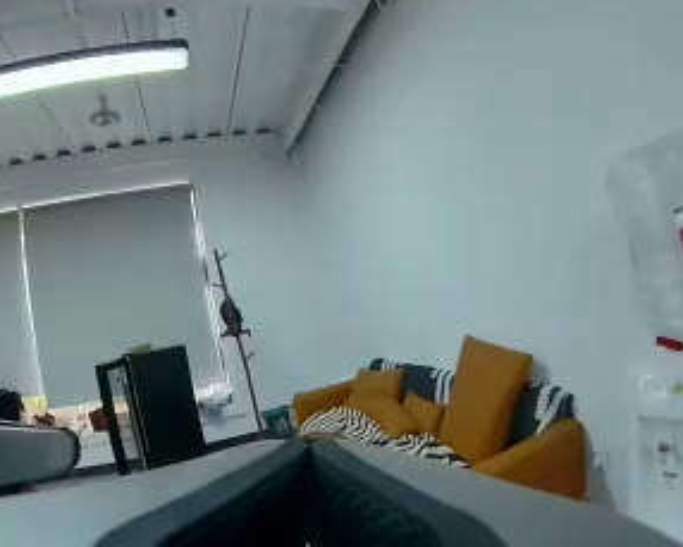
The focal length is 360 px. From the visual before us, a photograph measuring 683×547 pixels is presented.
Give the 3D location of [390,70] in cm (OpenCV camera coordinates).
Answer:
(28.5, -113.6, 184.9)

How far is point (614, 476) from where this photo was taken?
1.015 metres

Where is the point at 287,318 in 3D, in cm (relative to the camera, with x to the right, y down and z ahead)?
(-49.0, 41.7, 324.6)

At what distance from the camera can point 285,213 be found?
133.23 inches

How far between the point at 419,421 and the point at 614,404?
961 mm

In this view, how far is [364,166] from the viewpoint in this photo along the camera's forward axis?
2.325 m

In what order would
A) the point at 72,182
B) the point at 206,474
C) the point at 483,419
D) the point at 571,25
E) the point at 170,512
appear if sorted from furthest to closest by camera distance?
the point at 72,182 → the point at 483,419 → the point at 571,25 → the point at 206,474 → the point at 170,512

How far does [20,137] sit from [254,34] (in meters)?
2.084

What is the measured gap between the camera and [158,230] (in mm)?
3128

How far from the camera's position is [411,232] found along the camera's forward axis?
1.972m

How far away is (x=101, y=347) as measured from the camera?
2.820 metres

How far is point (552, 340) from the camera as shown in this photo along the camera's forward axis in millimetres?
1242

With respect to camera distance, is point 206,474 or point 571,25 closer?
point 206,474

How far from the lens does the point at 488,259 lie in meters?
1.490

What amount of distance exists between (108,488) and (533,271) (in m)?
1.442

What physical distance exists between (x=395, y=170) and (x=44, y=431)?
6.694ft

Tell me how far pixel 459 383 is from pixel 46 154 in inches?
143.95

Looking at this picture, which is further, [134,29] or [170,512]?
[134,29]

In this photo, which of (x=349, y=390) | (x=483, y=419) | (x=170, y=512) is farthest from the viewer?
(x=349, y=390)

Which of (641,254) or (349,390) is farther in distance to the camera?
(349,390)

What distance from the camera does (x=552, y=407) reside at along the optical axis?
119.8 cm

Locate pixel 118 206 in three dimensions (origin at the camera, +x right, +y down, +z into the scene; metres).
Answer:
(-2.109, -0.630, 3.012)

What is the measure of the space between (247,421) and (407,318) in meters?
1.892
